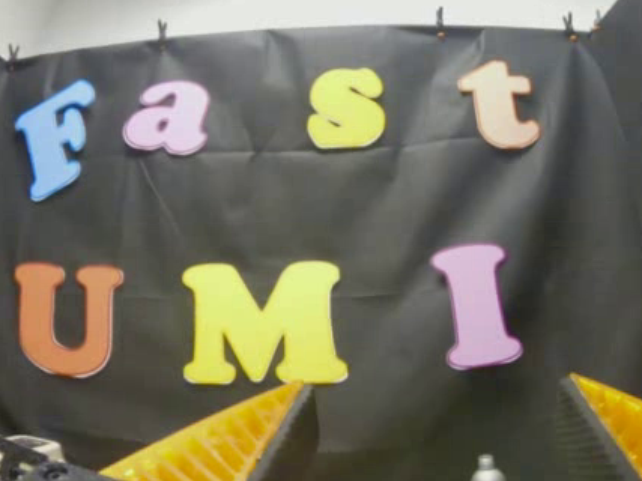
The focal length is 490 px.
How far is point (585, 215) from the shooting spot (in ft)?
3.28

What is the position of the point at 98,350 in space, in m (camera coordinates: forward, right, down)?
(0.991, -0.516, 0.289)

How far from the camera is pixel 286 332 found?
100.1 cm

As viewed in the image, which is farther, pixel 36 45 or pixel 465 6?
pixel 36 45

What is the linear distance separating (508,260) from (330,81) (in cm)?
71.9

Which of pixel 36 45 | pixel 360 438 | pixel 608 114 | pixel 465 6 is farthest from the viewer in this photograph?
pixel 36 45

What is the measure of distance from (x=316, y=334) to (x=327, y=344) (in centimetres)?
3.3

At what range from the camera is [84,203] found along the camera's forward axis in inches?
44.25

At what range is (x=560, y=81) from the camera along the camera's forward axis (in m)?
1.16

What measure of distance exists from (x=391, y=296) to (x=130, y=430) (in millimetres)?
675

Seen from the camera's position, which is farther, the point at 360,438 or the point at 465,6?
the point at 465,6

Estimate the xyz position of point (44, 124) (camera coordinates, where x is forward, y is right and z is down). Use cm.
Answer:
(117.8, -81.3, -33.9)

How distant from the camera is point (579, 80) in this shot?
1153 mm

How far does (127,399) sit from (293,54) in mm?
1109

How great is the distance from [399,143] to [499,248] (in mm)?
390

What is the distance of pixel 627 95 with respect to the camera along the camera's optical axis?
1005 millimetres

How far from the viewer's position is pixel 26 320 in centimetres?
99.2

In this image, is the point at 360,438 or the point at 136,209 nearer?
the point at 360,438

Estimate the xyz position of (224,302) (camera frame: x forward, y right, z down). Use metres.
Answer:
(1.037, -0.213, 0.155)

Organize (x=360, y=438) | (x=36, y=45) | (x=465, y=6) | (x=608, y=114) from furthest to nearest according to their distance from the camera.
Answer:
1. (x=36, y=45)
2. (x=465, y=6)
3. (x=608, y=114)
4. (x=360, y=438)

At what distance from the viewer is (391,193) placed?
110.0 centimetres

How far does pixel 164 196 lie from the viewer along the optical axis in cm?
114.9

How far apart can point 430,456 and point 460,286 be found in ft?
1.37
